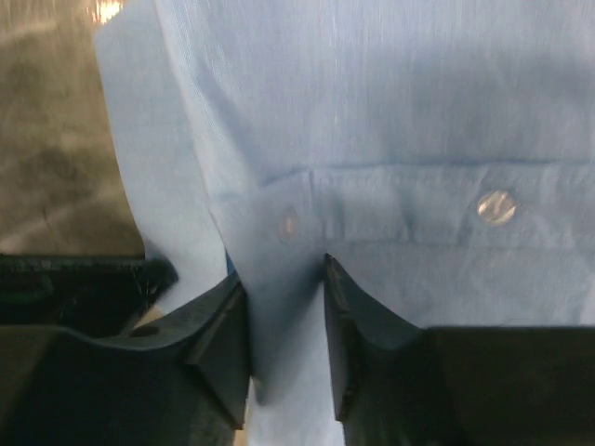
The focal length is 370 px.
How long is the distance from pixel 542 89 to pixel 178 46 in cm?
13.3

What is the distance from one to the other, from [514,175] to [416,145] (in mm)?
38

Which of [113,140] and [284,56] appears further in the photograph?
[113,140]

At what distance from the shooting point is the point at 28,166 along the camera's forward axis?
0.534 ft

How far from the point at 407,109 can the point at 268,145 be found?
5.5 centimetres

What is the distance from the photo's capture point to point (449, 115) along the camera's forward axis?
0.443ft

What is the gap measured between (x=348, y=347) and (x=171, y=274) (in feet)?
0.376

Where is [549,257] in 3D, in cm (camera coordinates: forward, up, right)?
(14.3, -1.5, 9.7)

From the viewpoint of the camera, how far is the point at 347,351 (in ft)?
0.275

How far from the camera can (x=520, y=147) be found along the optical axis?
0.442 ft

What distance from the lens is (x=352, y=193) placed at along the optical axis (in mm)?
146

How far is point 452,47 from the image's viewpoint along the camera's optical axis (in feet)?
0.417

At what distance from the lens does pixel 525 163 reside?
0.445ft

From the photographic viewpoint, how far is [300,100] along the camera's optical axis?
0.138 meters

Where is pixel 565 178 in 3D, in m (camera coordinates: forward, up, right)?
(0.134, 0.016, 0.097)

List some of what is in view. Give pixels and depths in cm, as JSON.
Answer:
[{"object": "shirt", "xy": [372, 93], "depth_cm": 13.5}]

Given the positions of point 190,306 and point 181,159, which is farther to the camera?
point 181,159

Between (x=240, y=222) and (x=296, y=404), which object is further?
(x=296, y=404)
